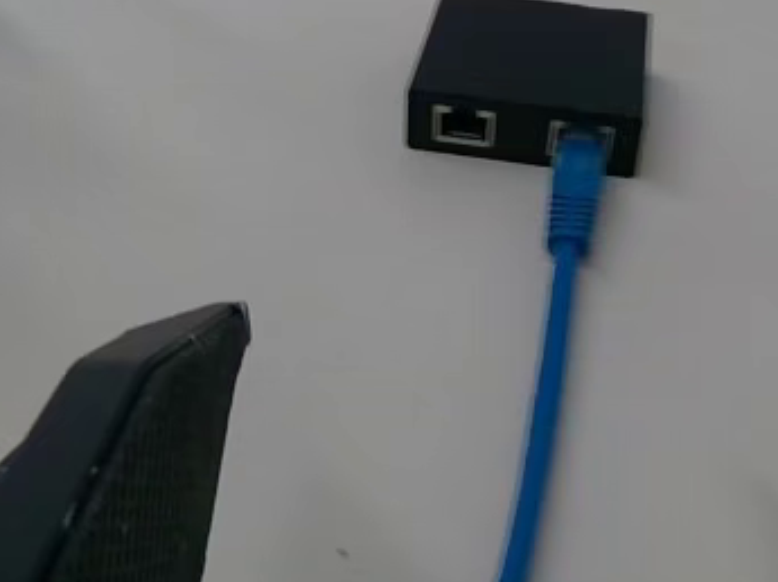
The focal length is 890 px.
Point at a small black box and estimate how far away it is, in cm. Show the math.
Pixel: (515, 68)
Opposite edges: (418, 68), (644, 96)
Size in the image = √((644 − 418)² + (96 − 68)²) = 228 px
Real size ≈ 5.3 cm
Distance from the camera = focal length × real size / size in the image = 890 × 5.3 / 228 = 20.7 cm
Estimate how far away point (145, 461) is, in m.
0.071
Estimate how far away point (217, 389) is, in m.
0.092
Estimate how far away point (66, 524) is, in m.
0.060
